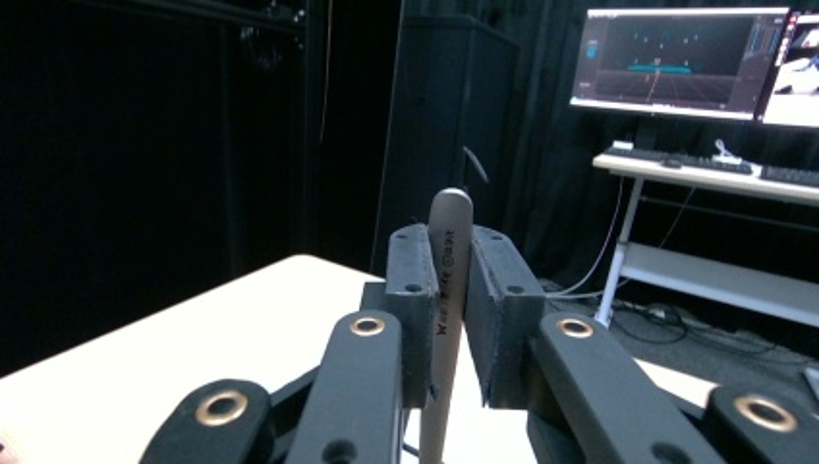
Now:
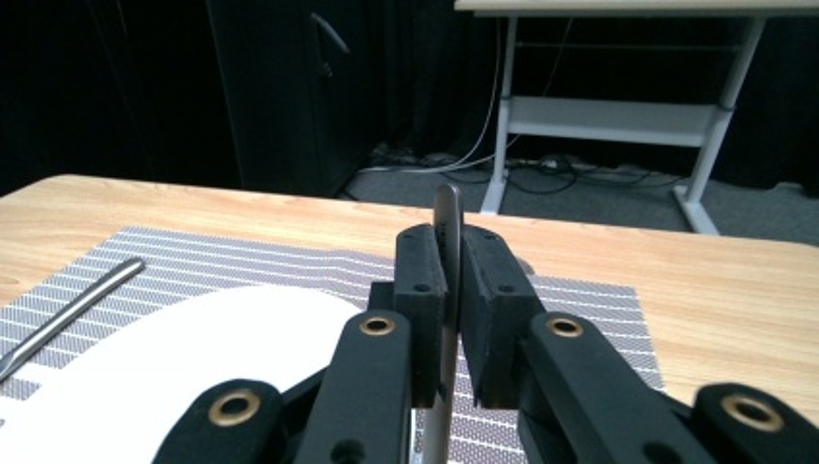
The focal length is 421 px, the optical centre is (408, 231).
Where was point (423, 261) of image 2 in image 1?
on the gripper
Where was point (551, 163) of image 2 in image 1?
[659, 312]
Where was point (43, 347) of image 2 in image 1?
hidden
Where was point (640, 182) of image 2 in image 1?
[763, 354]
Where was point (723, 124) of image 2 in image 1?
out of view
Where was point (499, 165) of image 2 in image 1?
[606, 304]
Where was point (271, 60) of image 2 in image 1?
[422, 178]
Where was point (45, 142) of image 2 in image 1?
[242, 211]
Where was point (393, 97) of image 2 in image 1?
[509, 220]
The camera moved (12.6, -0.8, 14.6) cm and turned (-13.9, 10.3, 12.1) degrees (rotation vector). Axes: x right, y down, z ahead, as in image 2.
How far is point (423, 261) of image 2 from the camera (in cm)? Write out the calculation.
In image 1: it moves with the camera, so can't triangulate
Depth by eye ≈ 8.8 cm
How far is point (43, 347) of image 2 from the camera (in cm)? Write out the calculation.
In image 1: hidden, so can't triangulate
Depth by eye ≈ 27.4 cm
